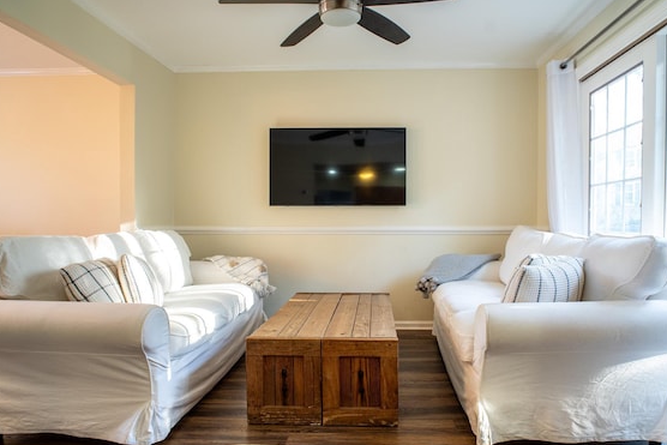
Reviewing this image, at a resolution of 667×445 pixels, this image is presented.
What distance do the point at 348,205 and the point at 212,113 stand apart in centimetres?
155

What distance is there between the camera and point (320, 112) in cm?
381

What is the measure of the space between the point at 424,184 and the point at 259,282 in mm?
1710

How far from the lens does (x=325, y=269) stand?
3.82 metres

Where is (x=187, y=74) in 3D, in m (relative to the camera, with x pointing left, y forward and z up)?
(1.37, 3.92, 1.39)

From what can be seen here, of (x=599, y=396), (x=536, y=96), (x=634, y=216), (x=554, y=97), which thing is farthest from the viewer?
(x=536, y=96)

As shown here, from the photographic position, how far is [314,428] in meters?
1.97

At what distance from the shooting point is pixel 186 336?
2053 millimetres

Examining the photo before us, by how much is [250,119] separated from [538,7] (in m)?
2.45

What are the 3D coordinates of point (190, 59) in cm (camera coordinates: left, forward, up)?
(127, 370, 145)

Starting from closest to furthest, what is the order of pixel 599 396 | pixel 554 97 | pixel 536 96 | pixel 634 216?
pixel 599 396 → pixel 634 216 → pixel 554 97 → pixel 536 96

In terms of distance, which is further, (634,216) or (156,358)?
(634,216)

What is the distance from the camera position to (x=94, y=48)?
2.83 metres

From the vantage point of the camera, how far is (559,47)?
3270mm

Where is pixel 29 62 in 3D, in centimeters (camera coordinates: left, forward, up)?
(265, 365, 139)

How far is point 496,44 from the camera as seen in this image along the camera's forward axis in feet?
10.9

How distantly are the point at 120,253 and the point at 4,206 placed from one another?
2152mm

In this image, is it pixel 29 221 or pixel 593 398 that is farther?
pixel 29 221

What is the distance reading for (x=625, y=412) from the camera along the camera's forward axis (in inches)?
69.5

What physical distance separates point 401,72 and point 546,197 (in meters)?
1.67

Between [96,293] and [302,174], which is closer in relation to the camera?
[96,293]

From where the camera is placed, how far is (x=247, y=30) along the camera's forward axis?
3.11 m

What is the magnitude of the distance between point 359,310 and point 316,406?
29.8 inches
